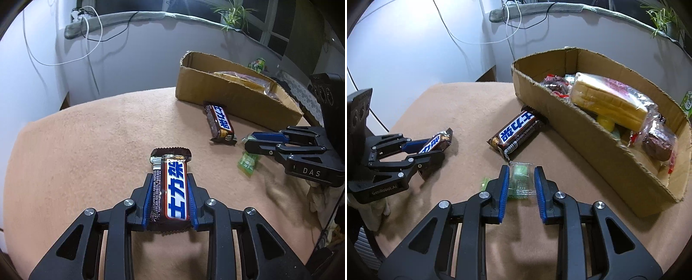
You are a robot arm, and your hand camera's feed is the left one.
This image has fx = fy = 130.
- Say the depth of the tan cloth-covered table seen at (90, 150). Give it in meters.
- Approx. 0.138 meters
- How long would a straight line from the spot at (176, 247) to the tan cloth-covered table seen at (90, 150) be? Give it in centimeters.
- Approx. 13.8 centimeters
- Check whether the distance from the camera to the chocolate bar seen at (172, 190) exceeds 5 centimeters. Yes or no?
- Yes
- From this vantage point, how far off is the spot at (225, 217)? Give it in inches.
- Approx. 2.4 inches
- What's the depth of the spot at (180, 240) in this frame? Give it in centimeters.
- Approx. 9.2 centimeters
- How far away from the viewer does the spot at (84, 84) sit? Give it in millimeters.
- Approx. 481 millimeters
